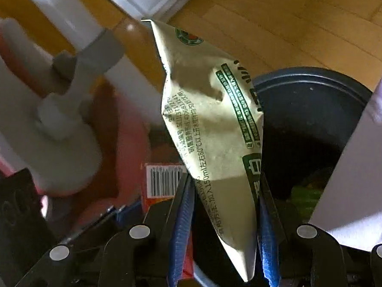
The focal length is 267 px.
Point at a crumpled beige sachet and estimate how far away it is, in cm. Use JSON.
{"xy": [213, 134], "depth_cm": 12.6}
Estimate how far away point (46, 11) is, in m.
0.429
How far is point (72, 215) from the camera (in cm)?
51.7
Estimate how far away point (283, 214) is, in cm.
9.8
